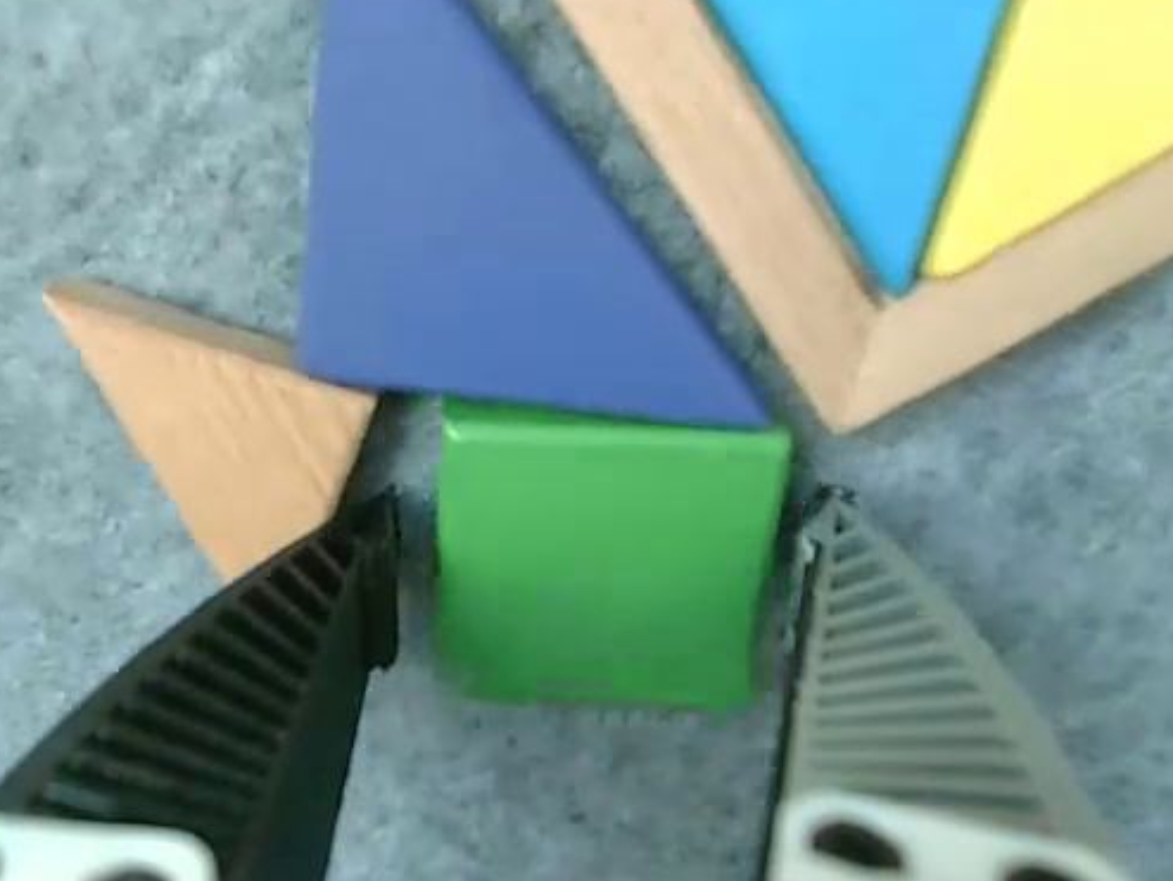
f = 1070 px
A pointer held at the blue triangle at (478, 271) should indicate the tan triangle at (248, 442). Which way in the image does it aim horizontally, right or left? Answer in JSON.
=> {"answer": "left"}
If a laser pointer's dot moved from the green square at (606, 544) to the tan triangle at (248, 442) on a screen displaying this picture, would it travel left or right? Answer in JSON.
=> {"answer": "left"}
